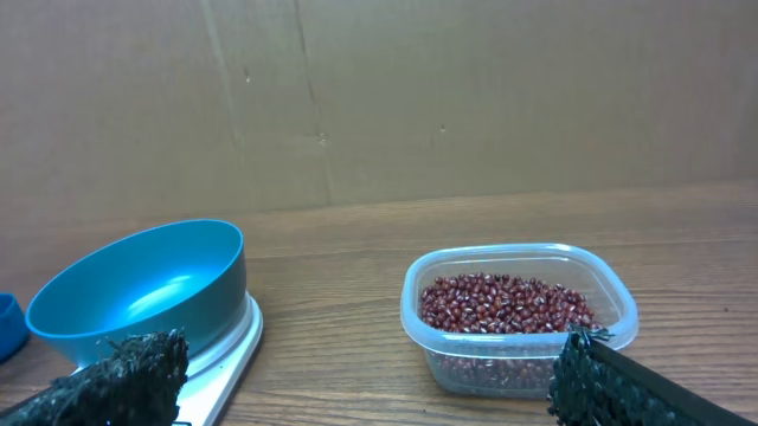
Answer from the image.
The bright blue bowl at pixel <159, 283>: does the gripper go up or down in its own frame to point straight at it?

down

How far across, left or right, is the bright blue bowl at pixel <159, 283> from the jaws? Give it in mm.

left 227 millimeters

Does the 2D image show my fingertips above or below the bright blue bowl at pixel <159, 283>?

below

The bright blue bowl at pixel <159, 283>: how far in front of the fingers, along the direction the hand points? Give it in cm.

25.7 centimeters

